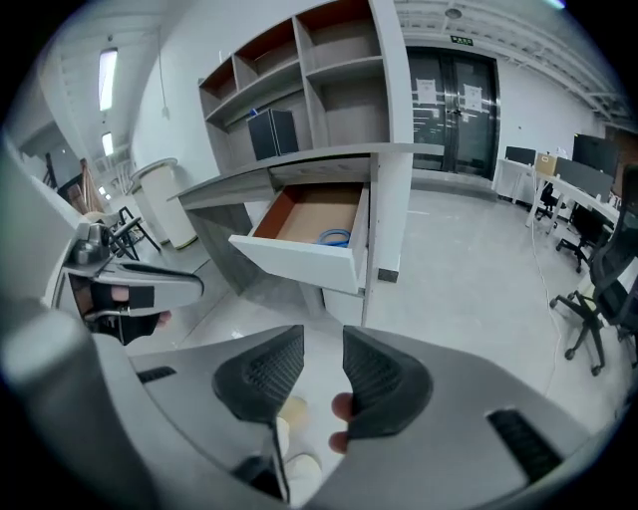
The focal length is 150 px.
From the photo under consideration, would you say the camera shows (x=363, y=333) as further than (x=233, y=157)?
No

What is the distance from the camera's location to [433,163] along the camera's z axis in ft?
7.316

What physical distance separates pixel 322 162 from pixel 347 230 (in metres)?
0.126

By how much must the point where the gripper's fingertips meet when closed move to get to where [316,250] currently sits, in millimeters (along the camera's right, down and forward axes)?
(1, -57, 57)

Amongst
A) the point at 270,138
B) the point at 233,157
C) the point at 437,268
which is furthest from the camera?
the point at 437,268

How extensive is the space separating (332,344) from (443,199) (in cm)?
245.7

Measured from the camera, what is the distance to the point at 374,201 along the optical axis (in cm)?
23.0

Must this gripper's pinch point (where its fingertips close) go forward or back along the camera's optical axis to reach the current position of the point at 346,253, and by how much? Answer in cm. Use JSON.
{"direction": "forward", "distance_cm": 4.6}

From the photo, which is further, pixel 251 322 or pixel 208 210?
pixel 251 322

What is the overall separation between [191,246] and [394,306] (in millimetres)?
1601

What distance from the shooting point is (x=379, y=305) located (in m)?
0.748

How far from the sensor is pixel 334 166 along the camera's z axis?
232mm

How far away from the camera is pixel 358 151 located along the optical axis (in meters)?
0.161

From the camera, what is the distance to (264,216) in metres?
0.270

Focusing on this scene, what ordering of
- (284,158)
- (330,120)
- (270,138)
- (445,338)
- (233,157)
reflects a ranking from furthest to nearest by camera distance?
1. (233,157)
2. (445,338)
3. (330,120)
4. (270,138)
5. (284,158)

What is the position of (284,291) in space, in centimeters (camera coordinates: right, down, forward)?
(-23.6, 23.3, 92.0)

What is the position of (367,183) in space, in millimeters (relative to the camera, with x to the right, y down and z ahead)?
(78, -122, 240)

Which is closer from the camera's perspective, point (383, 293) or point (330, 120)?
point (330, 120)

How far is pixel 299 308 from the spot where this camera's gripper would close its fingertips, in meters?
0.751

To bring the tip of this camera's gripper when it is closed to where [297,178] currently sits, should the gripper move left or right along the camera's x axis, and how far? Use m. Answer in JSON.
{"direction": "left", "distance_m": 0.042}

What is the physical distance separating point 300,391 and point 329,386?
0.389ft

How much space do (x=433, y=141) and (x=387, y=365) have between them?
352.1 cm

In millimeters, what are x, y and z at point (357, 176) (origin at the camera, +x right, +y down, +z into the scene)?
(60, -132, 236)

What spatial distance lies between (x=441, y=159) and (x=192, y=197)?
11.668 feet

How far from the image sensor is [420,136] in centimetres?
207.4

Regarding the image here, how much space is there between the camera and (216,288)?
89.4cm

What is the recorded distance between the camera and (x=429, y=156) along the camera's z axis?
2.194 m
